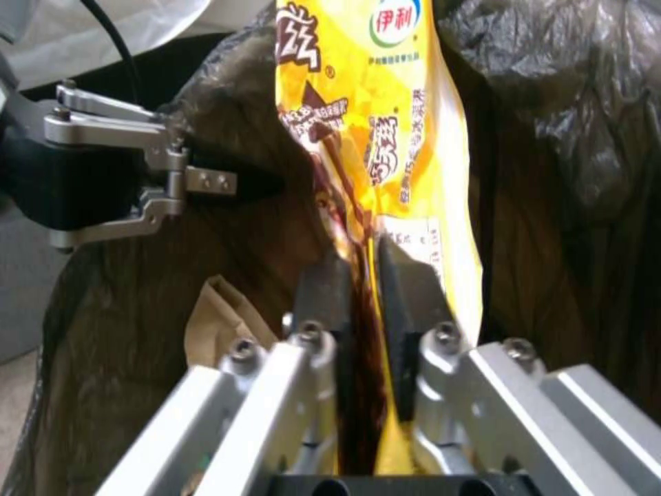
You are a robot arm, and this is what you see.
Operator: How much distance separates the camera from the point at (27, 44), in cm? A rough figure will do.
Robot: Approx. 39 cm.
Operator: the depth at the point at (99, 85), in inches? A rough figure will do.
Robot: Approx. 18 in.
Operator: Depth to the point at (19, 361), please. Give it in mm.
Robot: Approx. 534 mm.
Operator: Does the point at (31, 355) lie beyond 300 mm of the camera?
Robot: Yes.
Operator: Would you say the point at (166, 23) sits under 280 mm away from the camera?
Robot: No.
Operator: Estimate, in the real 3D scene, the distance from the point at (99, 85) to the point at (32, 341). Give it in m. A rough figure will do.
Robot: Approx. 0.33 m.
